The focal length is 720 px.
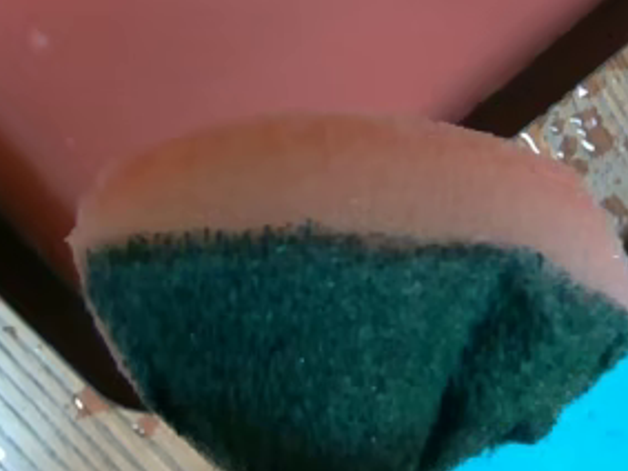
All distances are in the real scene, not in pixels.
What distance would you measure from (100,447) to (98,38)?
145 mm

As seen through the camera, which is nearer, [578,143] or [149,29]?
[149,29]

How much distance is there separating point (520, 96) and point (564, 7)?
3.9 cm

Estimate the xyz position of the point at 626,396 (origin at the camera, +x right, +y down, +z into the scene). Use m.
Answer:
(0.125, 0.065, 0.285)

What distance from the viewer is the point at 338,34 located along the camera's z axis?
0.240 metres

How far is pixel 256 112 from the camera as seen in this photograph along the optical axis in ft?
0.795

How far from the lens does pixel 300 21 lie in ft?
0.780

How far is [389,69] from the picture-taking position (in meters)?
0.244

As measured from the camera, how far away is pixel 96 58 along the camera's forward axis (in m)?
0.232

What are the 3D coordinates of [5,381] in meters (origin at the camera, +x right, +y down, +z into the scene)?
(-0.109, 0.052, 0.255)

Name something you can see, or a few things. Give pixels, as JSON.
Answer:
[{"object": "sponge", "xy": [345, 341]}]

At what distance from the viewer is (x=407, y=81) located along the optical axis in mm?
246

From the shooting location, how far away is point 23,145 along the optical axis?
0.234 m

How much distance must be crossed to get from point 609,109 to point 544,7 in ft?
0.152

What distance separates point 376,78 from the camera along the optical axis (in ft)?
0.801

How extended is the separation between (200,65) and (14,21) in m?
0.058
